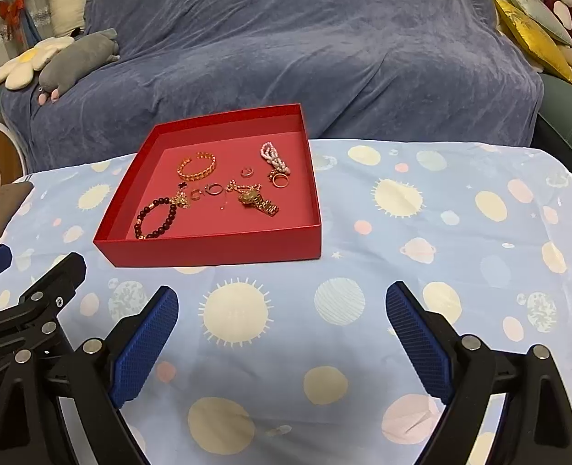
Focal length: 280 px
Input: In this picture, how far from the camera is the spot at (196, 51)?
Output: About 0.821 m from the camera.
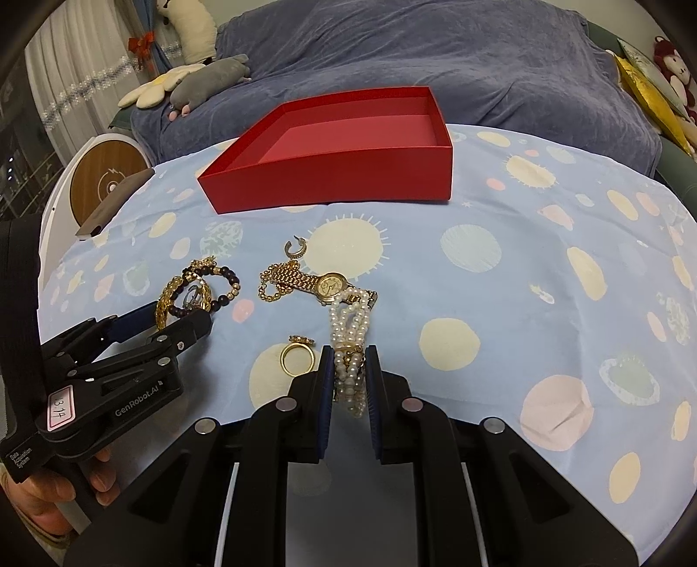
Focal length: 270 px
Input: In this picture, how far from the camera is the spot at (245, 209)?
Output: About 0.253 m from the camera.
